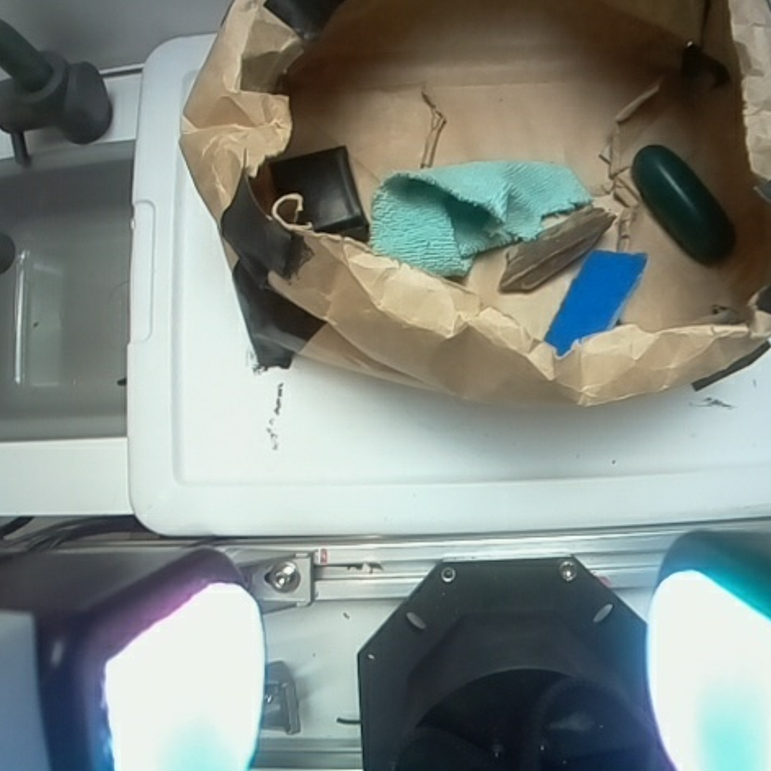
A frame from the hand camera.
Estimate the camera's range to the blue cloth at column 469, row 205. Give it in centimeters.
26.5
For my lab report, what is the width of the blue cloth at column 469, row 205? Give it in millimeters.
45
